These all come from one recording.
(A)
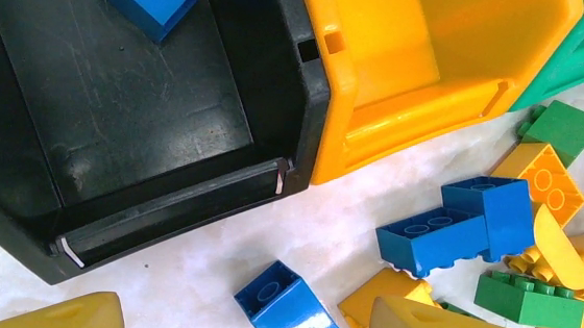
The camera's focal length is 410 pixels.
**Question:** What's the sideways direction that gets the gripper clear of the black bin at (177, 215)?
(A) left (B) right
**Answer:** (B) right

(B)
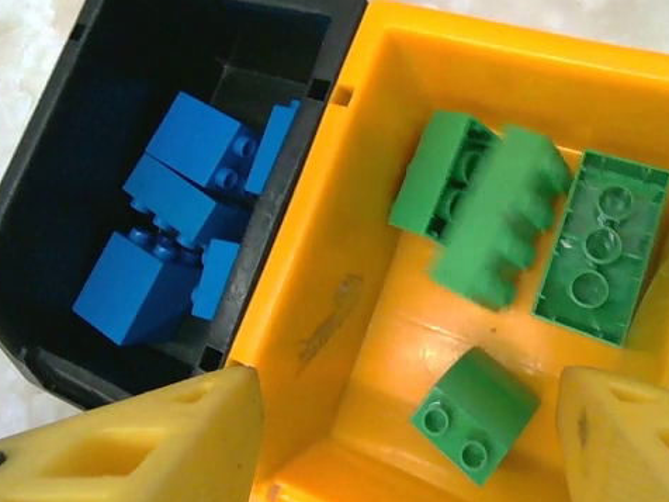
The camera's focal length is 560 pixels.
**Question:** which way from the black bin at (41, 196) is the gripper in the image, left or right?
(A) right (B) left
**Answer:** (A) right

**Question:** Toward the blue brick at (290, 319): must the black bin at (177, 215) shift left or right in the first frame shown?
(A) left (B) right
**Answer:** (B) right

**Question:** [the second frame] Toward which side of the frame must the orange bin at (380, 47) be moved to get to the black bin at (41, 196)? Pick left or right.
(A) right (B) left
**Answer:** (B) left

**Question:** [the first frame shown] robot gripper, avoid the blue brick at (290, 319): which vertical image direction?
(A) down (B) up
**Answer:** (B) up

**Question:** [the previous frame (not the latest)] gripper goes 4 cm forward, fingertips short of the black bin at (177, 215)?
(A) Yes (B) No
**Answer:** (A) Yes

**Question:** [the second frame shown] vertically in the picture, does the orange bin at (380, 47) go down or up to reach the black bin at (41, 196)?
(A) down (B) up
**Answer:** (A) down

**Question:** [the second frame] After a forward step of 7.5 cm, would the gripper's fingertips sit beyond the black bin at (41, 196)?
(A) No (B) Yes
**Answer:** (A) No

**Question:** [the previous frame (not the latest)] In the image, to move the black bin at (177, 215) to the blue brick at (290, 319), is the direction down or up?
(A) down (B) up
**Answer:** (A) down

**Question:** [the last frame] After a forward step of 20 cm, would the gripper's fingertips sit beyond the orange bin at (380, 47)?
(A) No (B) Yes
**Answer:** (B) Yes

